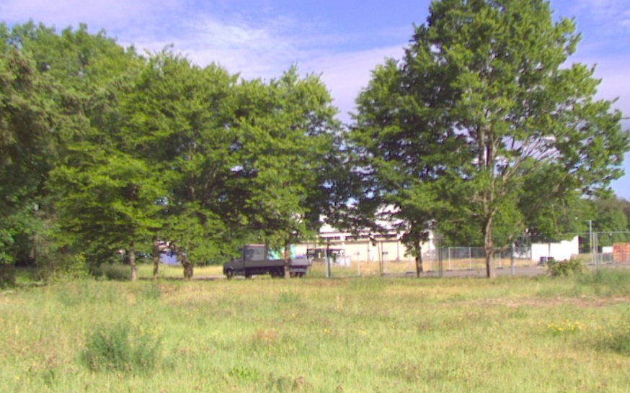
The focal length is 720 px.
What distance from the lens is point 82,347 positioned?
9646 mm

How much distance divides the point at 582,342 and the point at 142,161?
29.9 metres

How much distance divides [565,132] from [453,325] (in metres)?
14.0

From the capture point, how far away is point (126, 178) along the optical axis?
103 ft

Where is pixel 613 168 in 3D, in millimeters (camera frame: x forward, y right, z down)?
(25263, 10326, -924)

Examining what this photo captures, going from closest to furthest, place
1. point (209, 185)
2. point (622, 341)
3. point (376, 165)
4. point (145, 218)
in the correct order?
point (622, 341) < point (376, 165) < point (145, 218) < point (209, 185)

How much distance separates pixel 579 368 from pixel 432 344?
2.66 meters

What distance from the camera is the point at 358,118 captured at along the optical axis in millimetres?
29547

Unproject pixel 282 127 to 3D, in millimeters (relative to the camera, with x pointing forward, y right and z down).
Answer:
(32719, -1465, -3034)

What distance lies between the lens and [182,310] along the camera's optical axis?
16756mm

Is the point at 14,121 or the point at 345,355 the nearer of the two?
the point at 345,355

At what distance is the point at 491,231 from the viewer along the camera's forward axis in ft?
91.2

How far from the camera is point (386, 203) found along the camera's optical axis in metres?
30.3

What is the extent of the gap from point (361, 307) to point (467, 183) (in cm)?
1295

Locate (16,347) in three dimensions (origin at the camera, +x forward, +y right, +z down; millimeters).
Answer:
(10132, -4295, 2105)

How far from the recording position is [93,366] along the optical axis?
8098 mm

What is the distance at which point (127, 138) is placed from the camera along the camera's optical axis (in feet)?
113

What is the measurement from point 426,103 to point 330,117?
4885mm

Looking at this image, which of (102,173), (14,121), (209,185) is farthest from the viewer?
(209,185)

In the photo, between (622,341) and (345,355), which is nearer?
(345,355)

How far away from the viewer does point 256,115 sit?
112 ft

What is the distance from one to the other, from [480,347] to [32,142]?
63.4 ft

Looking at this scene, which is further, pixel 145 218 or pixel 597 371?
pixel 145 218
